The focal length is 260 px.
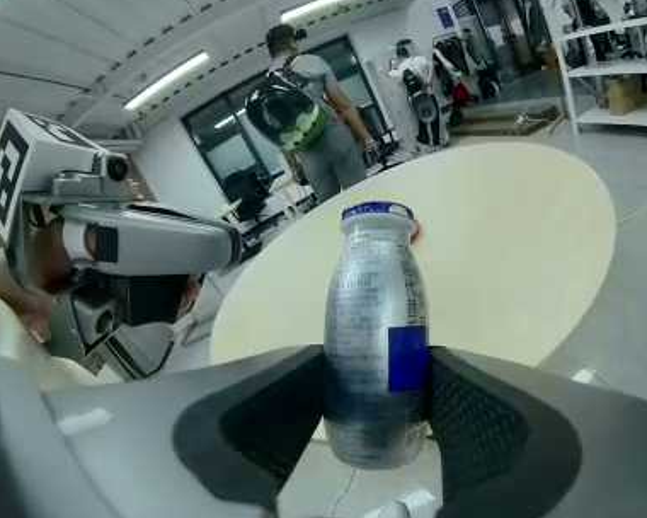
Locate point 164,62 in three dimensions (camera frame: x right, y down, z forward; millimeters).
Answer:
(-2246, -2474, 2724)

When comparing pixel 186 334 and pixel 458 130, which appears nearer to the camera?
pixel 186 334

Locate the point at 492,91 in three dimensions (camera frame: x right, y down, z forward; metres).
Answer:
(3.241, -3.322, 3.768)

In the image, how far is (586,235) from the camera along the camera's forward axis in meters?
0.236

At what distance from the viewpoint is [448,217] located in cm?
48.1

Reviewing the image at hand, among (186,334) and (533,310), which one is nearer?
(533,310)

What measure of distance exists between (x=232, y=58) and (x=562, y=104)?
4.988 metres

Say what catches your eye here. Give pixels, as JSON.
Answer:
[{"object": "small bottle", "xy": [375, 328]}]

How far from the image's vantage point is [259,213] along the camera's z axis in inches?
194.70

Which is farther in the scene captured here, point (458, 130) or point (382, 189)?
point (458, 130)

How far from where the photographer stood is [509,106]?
106.16 inches

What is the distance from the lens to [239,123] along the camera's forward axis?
4.642 m

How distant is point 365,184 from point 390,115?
13.989 feet

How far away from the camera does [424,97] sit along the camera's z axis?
306.0cm

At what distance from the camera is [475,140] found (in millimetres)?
2941

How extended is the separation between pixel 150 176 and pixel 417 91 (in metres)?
5.070

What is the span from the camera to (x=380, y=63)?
11.995ft

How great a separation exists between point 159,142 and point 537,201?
19.227 feet
